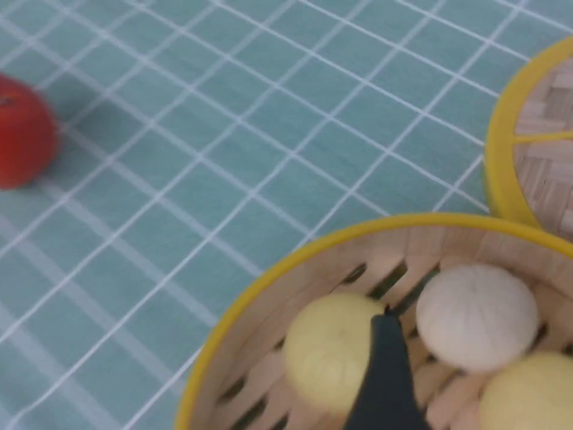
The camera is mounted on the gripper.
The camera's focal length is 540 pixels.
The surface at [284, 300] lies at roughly 30.3 centimetres from the camera.
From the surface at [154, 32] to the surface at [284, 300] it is 35.8 centimetres.
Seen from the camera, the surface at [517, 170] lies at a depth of 34.1 centimetres.
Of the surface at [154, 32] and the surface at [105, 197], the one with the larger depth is the surface at [154, 32].
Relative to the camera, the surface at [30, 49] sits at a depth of 57.8 centimetres.
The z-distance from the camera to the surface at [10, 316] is 40.8 centimetres.
